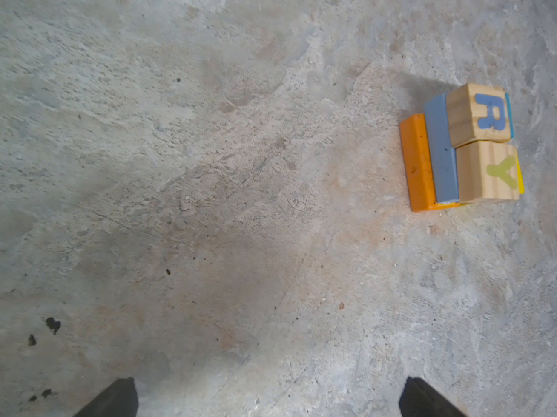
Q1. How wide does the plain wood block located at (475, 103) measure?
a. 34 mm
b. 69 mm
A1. a

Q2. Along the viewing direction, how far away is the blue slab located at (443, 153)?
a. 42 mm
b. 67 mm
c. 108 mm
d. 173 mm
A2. d

